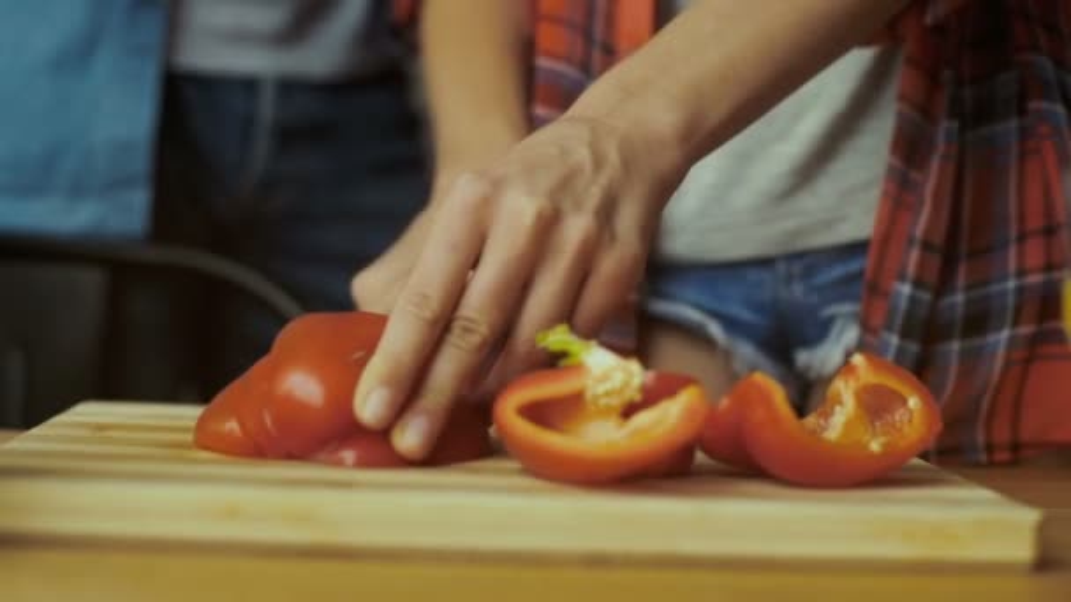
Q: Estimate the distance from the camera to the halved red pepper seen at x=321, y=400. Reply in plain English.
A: The range from the camera to the halved red pepper seen at x=321, y=400 is 0.843 meters.
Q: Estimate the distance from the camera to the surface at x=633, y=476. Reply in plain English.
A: The range from the camera to the surface at x=633, y=476 is 0.803 meters.
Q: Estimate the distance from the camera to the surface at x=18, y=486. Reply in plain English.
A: The range from the camera to the surface at x=18, y=486 is 0.772 meters.
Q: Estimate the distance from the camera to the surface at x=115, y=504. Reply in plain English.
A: The range from the camera to the surface at x=115, y=504 is 0.770 meters.
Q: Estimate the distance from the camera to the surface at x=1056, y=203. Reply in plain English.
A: The range from the camera to the surface at x=1056, y=203 is 1.022 meters.
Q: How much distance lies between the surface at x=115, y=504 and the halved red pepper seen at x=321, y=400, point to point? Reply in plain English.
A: The halved red pepper seen at x=321, y=400 lies at a distance from the surface at x=115, y=504 of about 0.099 meters.
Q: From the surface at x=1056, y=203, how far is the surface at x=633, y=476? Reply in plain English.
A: Taking depth into account, the surface at x=1056, y=203 and the surface at x=633, y=476 are 0.305 meters apart.
